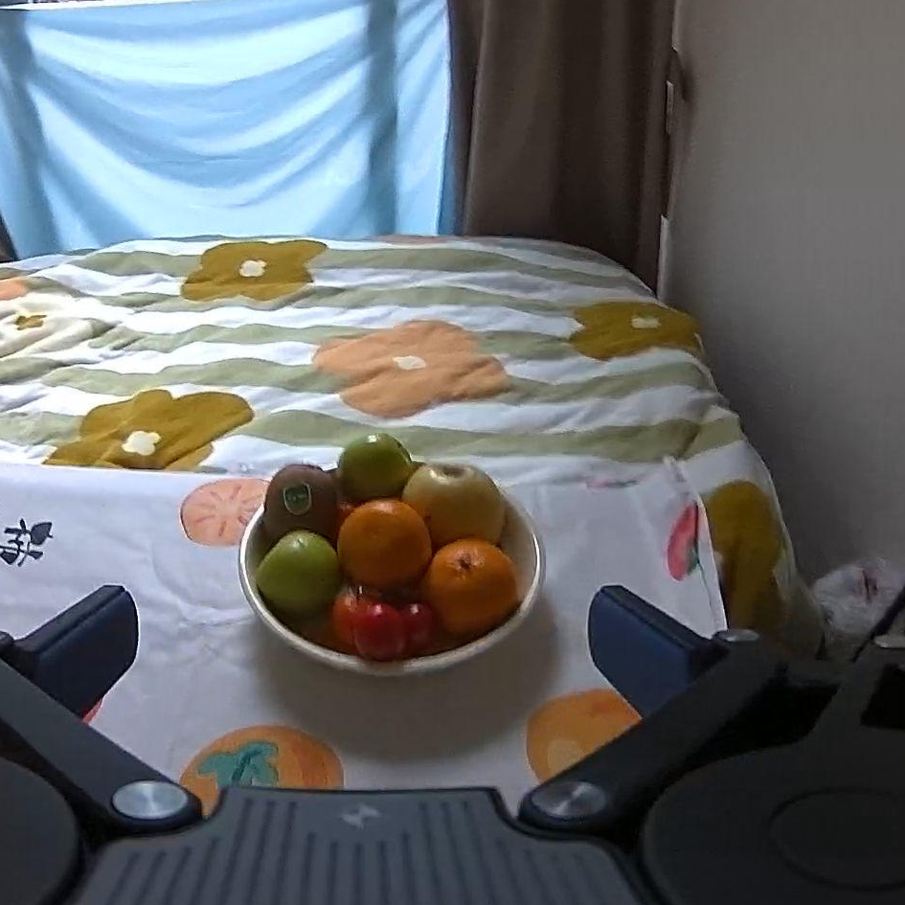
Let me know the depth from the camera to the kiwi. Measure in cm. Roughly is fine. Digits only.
48
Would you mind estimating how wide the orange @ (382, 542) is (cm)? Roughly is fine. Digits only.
6
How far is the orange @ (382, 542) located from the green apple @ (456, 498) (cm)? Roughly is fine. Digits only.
6
